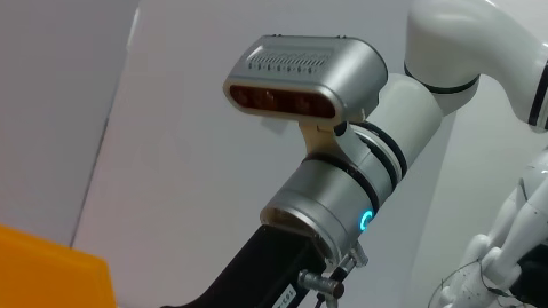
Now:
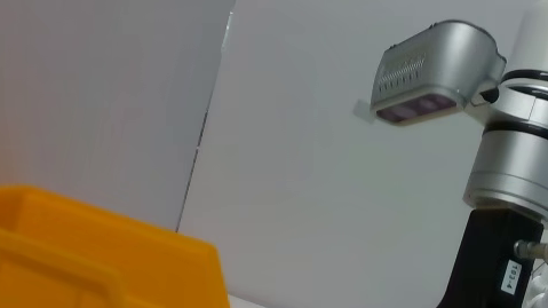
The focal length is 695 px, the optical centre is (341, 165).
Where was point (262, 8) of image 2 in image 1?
[170, 11]
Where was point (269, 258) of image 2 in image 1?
[171, 270]
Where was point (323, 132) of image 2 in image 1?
[231, 141]
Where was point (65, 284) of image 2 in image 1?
out of view
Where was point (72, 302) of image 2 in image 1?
out of view
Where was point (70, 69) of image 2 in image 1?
out of view
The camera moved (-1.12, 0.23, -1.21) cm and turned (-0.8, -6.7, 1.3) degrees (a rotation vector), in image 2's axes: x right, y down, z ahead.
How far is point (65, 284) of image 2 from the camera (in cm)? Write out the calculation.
Match in image 1: out of view, so can't triangulate
Depth ≈ 44.0 cm
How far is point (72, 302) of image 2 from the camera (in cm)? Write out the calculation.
Match in image 1: out of view, so can't triangulate
Depth ≈ 44.0 cm
